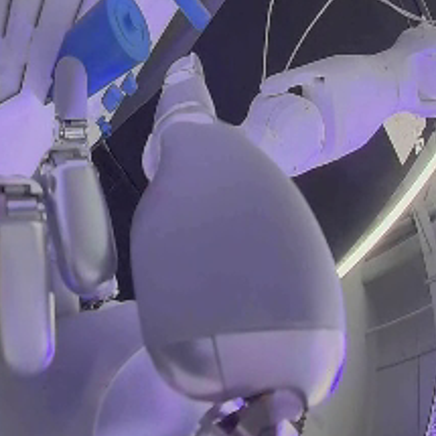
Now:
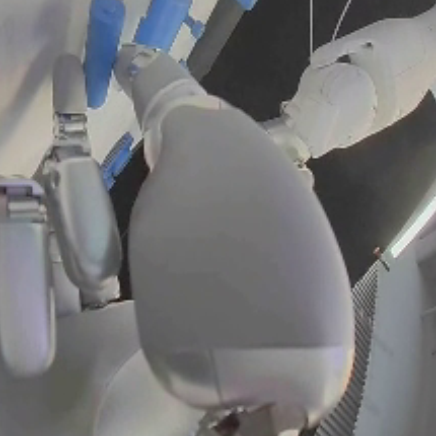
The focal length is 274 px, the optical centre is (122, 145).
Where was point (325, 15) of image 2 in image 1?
[280, 44]
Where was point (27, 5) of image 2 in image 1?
out of view
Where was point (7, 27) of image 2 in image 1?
out of view
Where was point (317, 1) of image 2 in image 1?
[274, 30]
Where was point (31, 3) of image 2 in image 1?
out of view
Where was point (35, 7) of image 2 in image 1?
out of view
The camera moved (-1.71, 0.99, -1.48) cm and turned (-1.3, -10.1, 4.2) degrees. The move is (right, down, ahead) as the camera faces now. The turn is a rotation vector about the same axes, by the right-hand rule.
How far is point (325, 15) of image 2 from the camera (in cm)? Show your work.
In image 1: (280, 44)
Lens distortion: too large to triangulate
Depth by eye ≈ 54.3 cm
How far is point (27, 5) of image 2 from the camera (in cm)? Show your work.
In image 1: out of view, so can't triangulate
Depth by eye ≈ 9.2 cm
